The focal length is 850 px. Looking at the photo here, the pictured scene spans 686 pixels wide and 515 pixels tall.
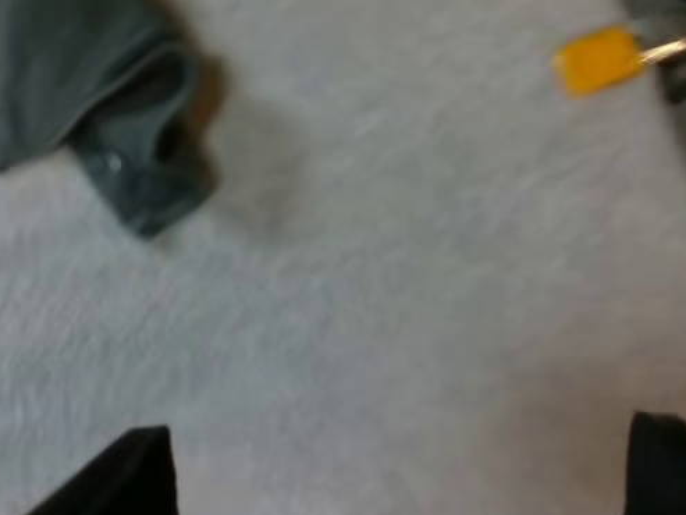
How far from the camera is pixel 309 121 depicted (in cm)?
42.0

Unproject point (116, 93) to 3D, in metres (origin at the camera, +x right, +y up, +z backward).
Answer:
(-0.110, 0.079, -0.415)

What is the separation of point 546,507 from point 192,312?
178 millimetres

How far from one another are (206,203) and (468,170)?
5.01 inches

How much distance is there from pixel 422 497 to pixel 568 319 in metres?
0.099

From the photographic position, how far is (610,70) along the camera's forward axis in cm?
40.0

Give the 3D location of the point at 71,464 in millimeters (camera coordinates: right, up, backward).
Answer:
(-121, -92, -380)

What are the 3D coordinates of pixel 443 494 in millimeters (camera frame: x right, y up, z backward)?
(41, -98, -349)

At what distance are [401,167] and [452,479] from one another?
0.479 ft

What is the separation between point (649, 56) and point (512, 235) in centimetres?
11.0

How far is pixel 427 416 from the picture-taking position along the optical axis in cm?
36.1

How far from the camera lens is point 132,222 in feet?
1.349

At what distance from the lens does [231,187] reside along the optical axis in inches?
16.35

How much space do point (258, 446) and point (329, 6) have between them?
0.741ft

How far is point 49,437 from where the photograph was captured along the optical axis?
38.6cm

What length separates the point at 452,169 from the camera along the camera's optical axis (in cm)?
39.9

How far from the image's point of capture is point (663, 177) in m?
0.381

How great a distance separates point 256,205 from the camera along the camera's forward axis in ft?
1.343
